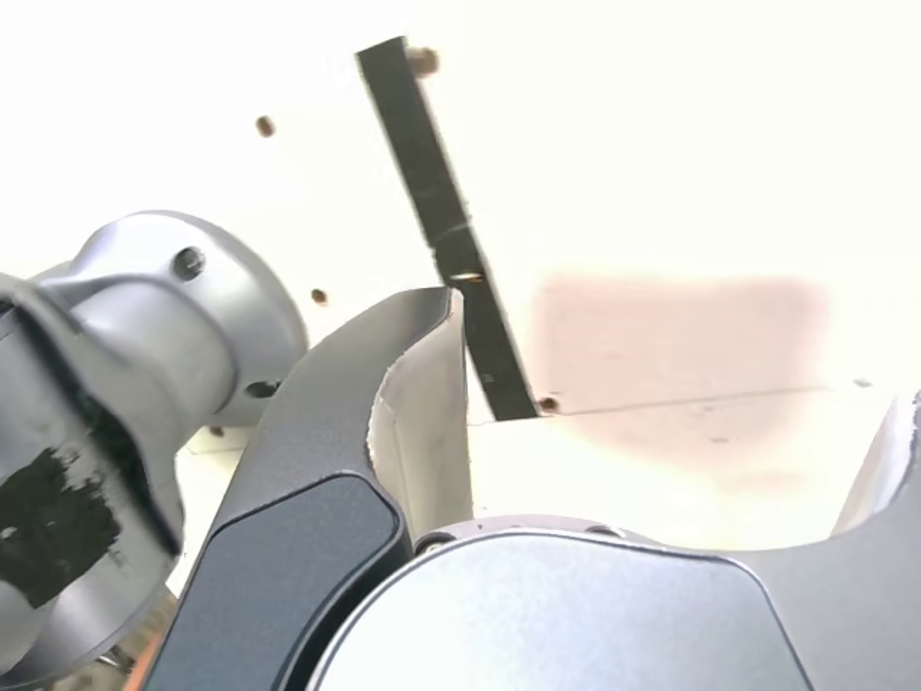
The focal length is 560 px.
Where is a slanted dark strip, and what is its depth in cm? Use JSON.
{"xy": [400, 108], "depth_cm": 18.1}
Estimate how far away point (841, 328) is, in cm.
18.6
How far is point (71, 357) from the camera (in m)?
0.167
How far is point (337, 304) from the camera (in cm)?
22.8
